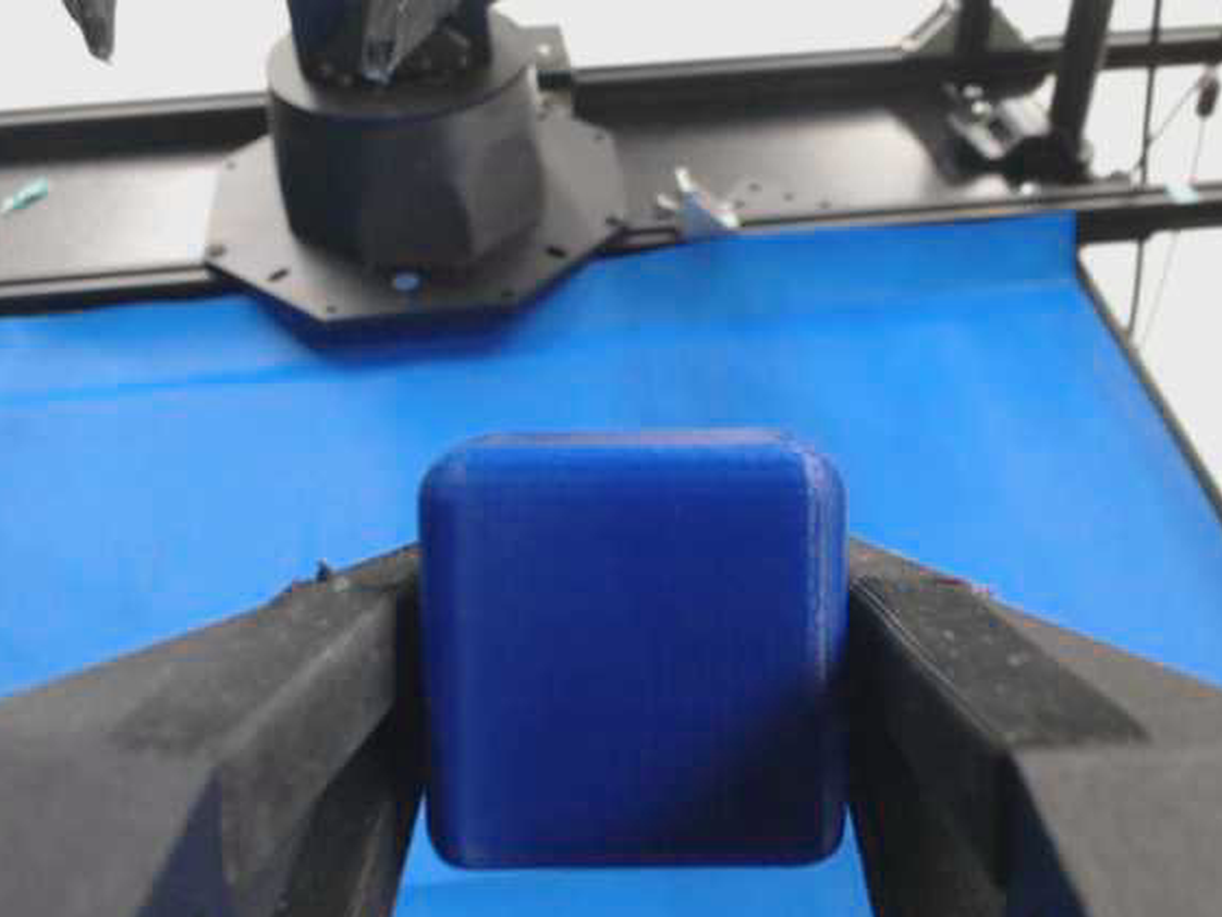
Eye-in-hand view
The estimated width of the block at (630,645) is 42 mm.
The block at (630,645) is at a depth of 135 mm.
